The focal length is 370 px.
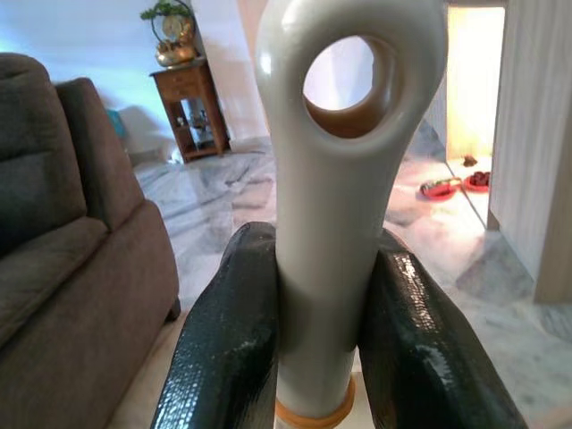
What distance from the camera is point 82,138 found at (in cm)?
90.9

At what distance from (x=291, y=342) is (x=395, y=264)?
0.093 ft

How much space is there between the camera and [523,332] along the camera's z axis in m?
0.96

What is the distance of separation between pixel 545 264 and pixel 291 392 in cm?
111.2

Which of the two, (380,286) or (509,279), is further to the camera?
(509,279)

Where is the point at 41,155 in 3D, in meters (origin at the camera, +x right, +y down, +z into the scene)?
(-0.568, -0.129, 0.824)

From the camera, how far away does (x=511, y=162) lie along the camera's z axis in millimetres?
1092

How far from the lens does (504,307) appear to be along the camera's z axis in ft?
3.42

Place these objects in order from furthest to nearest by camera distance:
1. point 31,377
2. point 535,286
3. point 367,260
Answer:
point 535,286 > point 31,377 > point 367,260

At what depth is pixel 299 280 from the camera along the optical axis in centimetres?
7.0

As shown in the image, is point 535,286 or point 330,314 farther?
point 535,286

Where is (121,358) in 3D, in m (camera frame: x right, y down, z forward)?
(-0.429, 0.370, 0.918)

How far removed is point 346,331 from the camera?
0.261 feet

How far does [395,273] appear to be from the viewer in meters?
0.07

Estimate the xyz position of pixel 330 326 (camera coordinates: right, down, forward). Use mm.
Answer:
(8, 24, 77)

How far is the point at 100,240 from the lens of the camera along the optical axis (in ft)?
2.96

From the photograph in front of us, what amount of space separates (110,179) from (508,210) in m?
1.19

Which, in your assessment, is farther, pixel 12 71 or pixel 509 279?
pixel 509 279

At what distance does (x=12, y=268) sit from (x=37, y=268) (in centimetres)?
5.0

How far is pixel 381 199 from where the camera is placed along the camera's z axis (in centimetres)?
6.8

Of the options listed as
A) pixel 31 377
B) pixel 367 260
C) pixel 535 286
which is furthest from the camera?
pixel 535 286

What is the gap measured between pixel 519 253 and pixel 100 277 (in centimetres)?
116.9
